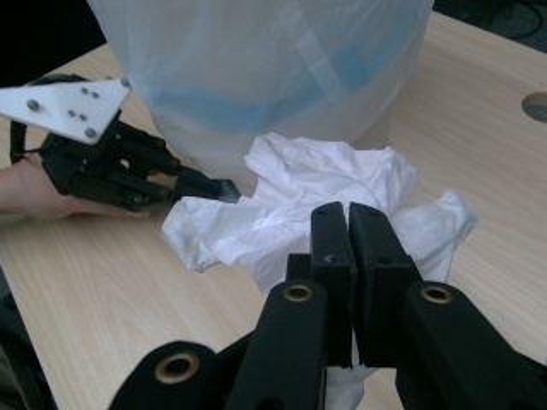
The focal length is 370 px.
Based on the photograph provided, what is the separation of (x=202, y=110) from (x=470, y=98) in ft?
1.041

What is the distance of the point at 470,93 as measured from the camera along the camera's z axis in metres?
0.398

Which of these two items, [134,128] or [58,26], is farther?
[58,26]

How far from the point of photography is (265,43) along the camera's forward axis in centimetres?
18.5

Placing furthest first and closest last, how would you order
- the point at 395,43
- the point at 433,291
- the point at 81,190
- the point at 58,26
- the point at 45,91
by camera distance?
the point at 58,26 → the point at 81,190 → the point at 45,91 → the point at 395,43 → the point at 433,291

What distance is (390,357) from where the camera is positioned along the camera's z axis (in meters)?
0.077

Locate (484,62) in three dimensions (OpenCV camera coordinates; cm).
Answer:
(25.4, -17.2, 42.4)

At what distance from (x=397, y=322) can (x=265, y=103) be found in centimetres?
16.3

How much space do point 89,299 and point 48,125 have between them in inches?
6.40

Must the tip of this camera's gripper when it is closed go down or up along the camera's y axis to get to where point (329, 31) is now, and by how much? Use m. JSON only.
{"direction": "up", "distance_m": 0.097}

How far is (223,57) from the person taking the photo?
0.191 metres

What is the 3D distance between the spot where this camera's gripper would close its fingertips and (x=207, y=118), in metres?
0.145

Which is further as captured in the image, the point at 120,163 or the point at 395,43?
the point at 120,163

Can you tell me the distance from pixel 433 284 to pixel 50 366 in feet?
1.110

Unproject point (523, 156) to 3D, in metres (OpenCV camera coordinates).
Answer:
(0.242, -0.047, 0.337)

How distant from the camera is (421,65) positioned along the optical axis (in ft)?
1.442

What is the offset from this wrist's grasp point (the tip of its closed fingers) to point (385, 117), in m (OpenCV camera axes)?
(0.081, -0.087, 0.212)

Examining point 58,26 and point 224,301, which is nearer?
point 224,301

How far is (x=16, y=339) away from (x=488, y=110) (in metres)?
0.571

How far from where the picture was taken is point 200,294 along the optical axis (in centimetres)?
32.2

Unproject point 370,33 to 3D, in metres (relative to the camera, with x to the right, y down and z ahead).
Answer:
(0.052, -0.093, 0.196)

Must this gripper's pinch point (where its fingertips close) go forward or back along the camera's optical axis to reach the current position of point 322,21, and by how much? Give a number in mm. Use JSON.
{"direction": "forward", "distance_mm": 72}

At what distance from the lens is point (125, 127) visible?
1.081 ft

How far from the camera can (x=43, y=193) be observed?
328 millimetres

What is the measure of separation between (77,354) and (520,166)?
0.422 metres

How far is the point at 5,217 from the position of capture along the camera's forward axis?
0.417 metres

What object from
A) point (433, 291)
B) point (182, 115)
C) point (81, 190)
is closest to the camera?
point (433, 291)
